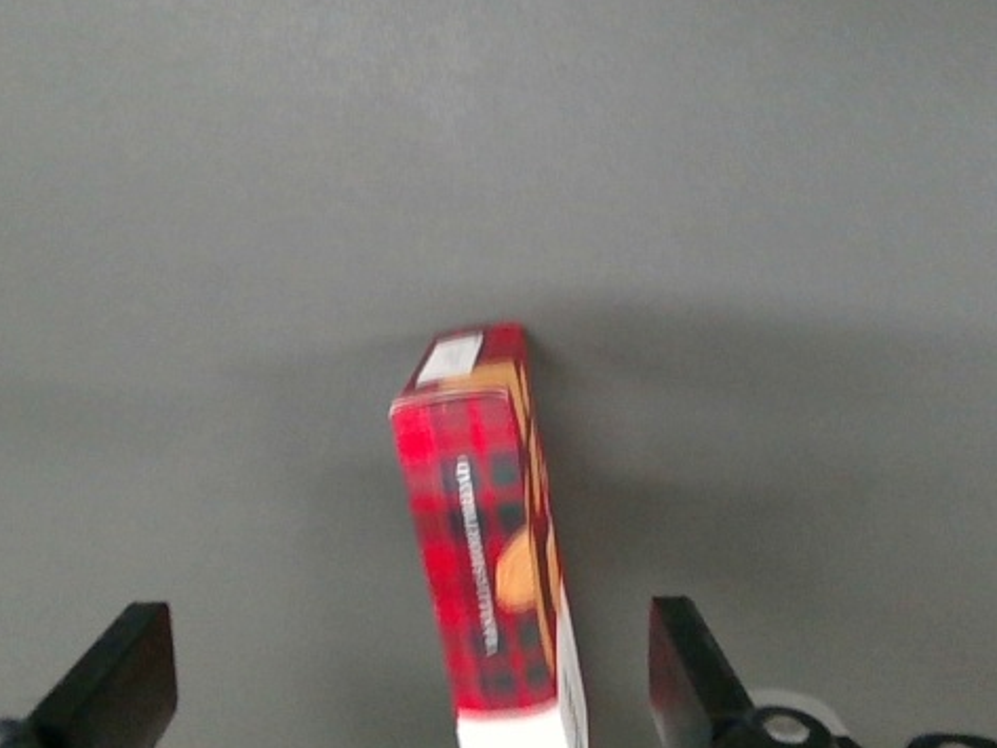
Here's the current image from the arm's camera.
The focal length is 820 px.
end effector lateral offset to the box located at (492, 523) (centimeters; count right as positive) ... +2.2
remaining stroke from fingertips to the box located at (492, 523) (centimeters) ... 11.1
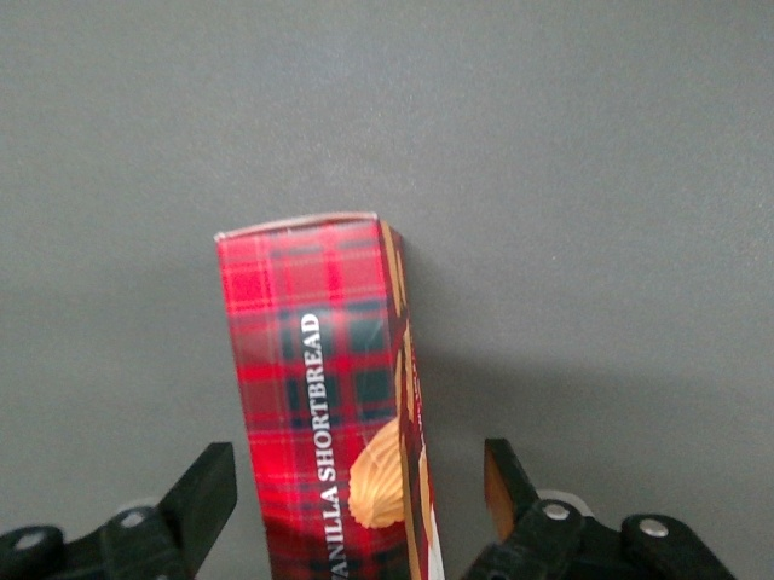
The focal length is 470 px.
end effector lateral offset to the box located at (324, 399) (centimeters; positive means right) ... -0.4
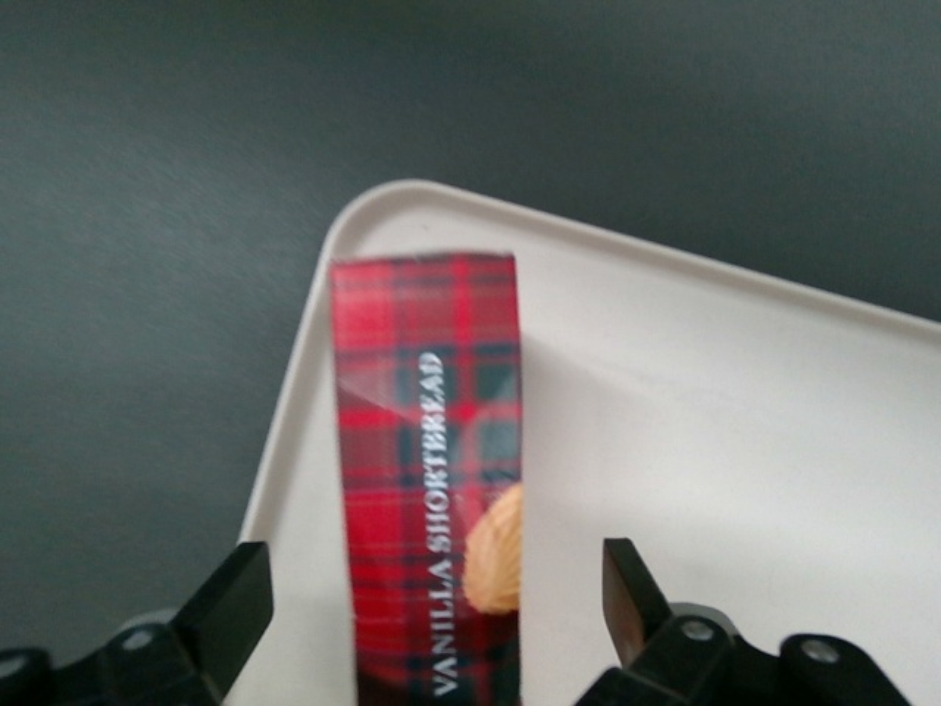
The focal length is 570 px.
end effector lateral offset to the cream tray located at (737, 440) (centimeters; positive means right) ... +11.7
